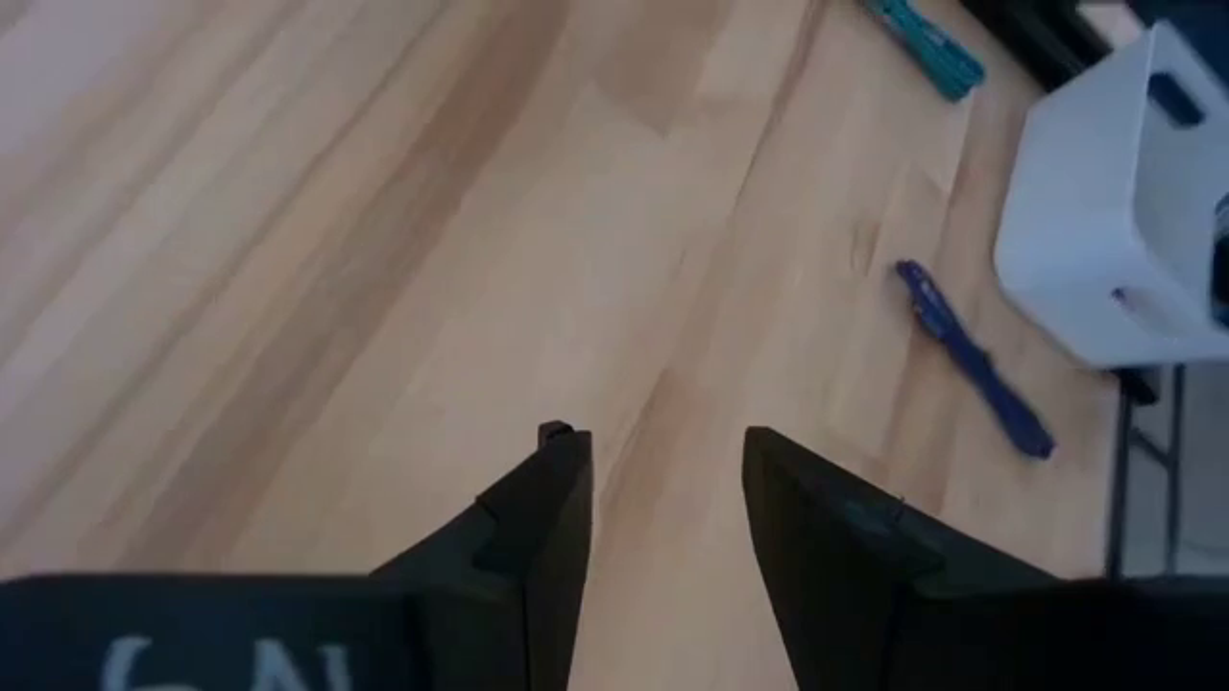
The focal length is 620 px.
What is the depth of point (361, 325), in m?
0.228
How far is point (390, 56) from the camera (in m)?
0.255
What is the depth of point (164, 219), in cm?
20.7
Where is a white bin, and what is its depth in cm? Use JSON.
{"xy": [1124, 192], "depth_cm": 34.4}
